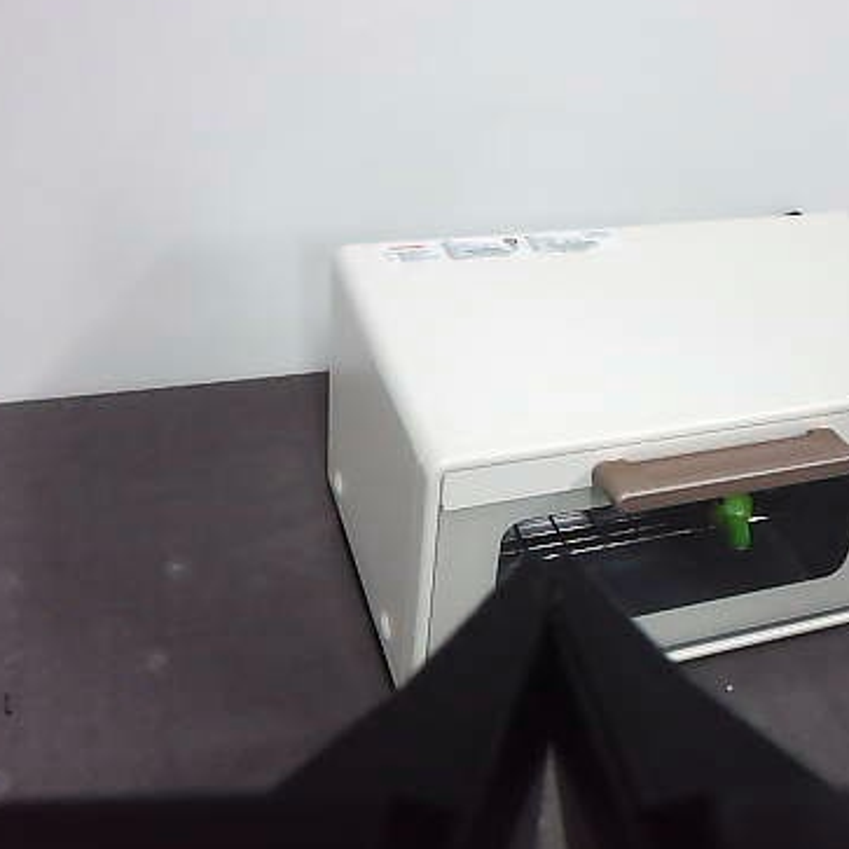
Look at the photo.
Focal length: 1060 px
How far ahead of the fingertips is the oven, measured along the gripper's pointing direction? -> 363 millimeters.
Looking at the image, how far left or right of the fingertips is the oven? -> Right 64 millimeters.
